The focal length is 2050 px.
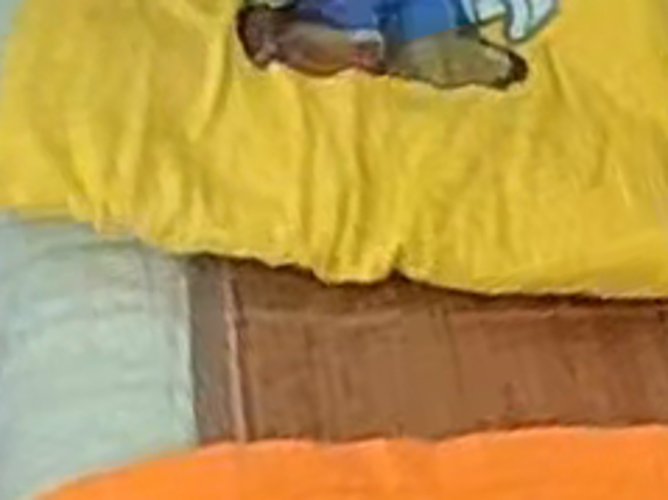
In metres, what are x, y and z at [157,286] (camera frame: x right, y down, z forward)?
(-0.052, 0.011, 0.612)

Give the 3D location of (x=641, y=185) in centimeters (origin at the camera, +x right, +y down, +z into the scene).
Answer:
(9.3, -1.9, 61.3)

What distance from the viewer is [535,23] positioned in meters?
0.66

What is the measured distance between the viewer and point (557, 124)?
24.67 inches

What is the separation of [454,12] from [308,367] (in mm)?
134

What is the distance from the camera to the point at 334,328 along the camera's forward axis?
61.1 centimetres

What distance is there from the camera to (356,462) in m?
0.58

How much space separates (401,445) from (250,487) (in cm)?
4.4

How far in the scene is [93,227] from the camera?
1.927 feet

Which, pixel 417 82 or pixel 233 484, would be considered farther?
pixel 417 82

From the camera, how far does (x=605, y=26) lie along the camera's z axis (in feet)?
2.14

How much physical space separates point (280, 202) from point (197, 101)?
4.1 centimetres

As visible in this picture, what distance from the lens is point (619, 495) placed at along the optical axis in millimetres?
572

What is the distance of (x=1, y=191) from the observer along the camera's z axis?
58.3 centimetres

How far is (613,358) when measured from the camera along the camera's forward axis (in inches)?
23.85

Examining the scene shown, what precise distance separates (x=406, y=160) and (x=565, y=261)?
0.06 metres

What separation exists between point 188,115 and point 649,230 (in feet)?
0.46

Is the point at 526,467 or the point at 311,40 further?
the point at 311,40

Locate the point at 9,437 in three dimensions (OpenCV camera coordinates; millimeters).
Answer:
(-95, 55, 606)

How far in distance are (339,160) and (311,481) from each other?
0.10 meters
